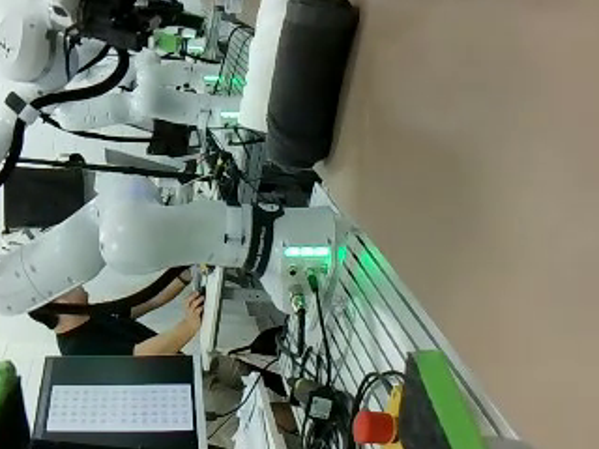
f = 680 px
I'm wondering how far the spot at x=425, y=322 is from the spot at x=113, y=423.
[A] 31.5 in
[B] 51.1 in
[A] 31.5 in
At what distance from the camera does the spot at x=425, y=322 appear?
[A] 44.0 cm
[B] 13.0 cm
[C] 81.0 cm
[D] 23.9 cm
[C] 81.0 cm
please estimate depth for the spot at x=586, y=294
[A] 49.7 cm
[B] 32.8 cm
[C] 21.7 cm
[B] 32.8 cm
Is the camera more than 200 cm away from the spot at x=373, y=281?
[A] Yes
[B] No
[B] No
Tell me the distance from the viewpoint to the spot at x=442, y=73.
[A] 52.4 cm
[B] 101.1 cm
[A] 52.4 cm
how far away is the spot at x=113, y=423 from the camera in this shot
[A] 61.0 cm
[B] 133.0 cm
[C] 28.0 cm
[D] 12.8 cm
[B] 133.0 cm
